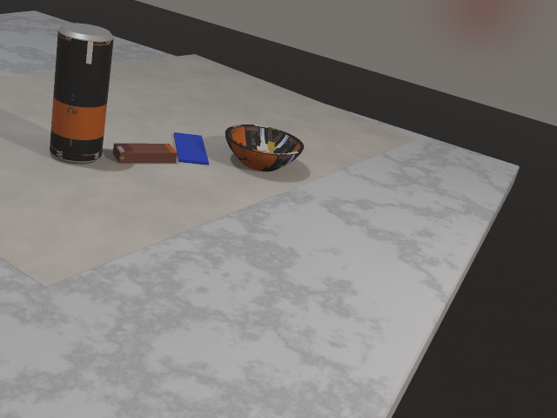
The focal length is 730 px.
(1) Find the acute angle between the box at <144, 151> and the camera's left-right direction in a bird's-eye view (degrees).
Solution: 27
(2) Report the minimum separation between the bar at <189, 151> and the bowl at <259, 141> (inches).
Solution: 1.1
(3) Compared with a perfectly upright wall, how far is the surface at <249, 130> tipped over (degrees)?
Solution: 27
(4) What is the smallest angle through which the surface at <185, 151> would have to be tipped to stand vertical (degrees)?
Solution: 90
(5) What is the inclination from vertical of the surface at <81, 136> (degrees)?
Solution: 0
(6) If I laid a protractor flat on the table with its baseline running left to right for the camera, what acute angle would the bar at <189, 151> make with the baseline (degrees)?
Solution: 79
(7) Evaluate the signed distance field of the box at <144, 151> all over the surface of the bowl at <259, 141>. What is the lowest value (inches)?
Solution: 2.4
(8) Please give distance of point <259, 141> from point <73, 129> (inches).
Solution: 9.2
